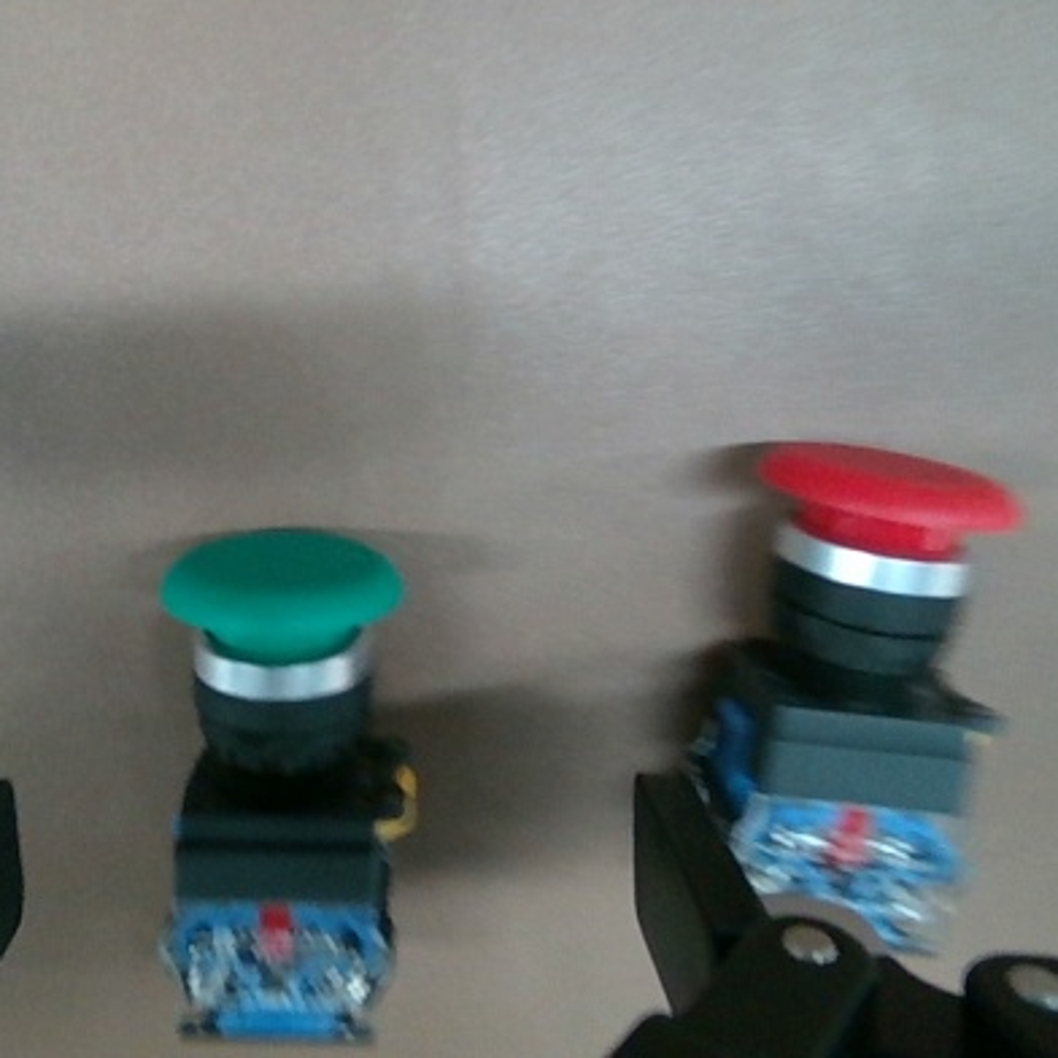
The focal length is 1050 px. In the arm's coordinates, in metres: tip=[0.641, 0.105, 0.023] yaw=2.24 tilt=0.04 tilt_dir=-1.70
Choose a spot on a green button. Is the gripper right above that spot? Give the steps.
Green button: at (287, 778)
Spot straight below the gripper: (327, 789)
Gap right in the image ≈ -0.006 m
Gap up in the image ≈ 0.002 m
Image right, in the arm's axes = (cos(yaw), sin(yaw)) = (cos(2.24), sin(2.24)) = (-0.620, 0.784)
Image up, in the arm's axes = (-sin(yaw), cos(yaw)) = (-0.784, -0.620)
Move = gap right · image right + gap up · image up = -0.006 · (-0.620, 0.784) + 0.002 · (-0.784, -0.620) = (0.002, -0.006) m
Goal = tip + move = (0.641, 0.105) + (0.002, -0.006) = (0.643, 0.099) m
Length of the move = √(0.002² + (-0.006)²) = 0.006 m
Lined up (within 0.02 m)? 0.006 < 0.02, so yes
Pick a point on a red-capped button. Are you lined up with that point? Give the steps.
Red-capped button: at (870, 651)
Spot straight below the gripper: (327, 789)
Gap right in the image ≈ 0.086 m
Gap up in the image ≈ 0.023 m
Image right, in the arm's axes = (cos(yaw), sin(yaw)) = (cos(2.24), sin(2.24)) = (-0.620, 0.784)
Image up, in the arm's axes = (-sin(yaw), cos(yaw)) = (-0.784, -0.620)
Move = gap right · image right + gap up · image up = 0.086 · (-0.620, 0.784) + 0.023 · (-0.784, -0.620) = (-0.071, 0.053) m
Goal = tip + move = (0.641, 0.105) + (-0.071, 0.053) = (0.570, 0.158) m
Length of the move = √((-0.071)² + 0.053²) = 0.089 m
Lined up (within 0.02 m)? 0.089 ≥ 0.02, so no
